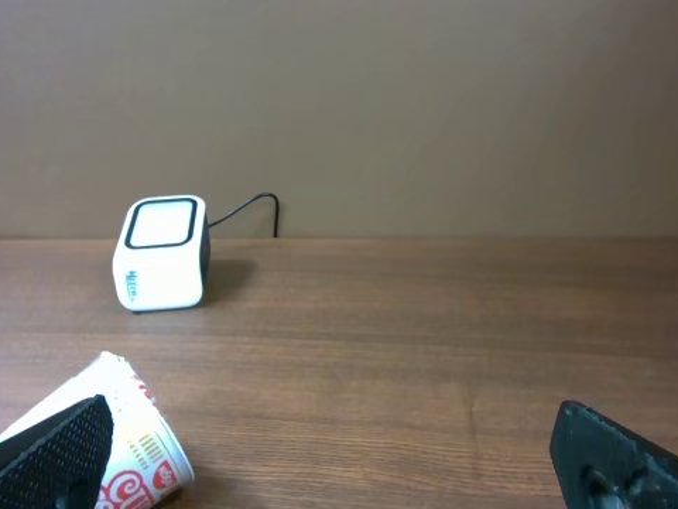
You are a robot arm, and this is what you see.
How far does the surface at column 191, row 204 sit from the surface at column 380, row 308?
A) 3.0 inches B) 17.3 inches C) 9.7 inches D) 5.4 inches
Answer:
C
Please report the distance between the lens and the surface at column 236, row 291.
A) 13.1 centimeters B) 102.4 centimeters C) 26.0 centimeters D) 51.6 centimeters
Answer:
D
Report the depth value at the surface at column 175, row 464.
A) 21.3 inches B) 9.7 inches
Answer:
B
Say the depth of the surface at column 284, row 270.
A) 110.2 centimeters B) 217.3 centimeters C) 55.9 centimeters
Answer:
C
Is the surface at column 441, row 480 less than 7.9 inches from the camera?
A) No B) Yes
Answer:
A
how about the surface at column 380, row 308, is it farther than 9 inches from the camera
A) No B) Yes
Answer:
B
